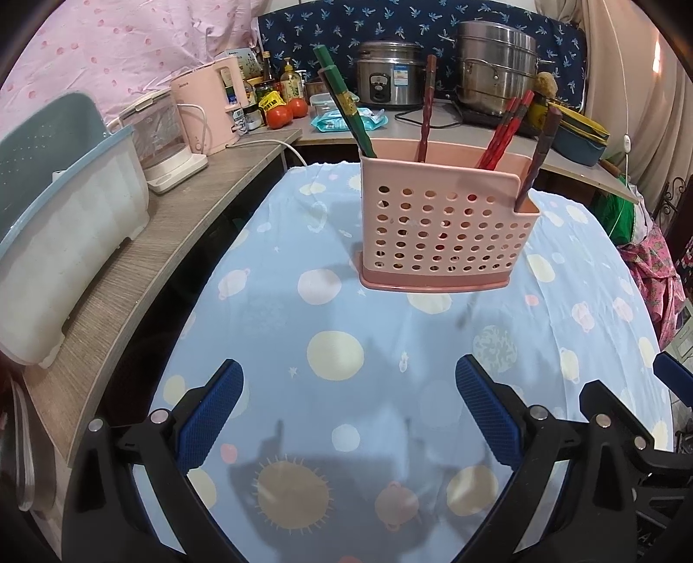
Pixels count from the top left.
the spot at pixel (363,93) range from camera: 0.738 metres
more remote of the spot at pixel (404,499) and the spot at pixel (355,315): The spot at pixel (355,315)
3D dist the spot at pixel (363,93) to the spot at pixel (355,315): 0.817 metres
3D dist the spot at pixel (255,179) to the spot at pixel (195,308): 0.307 metres
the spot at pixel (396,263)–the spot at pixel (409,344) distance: 0.081 metres
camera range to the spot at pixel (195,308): 0.290 metres
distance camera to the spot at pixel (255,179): 0.484 metres
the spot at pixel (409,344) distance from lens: 0.243 metres
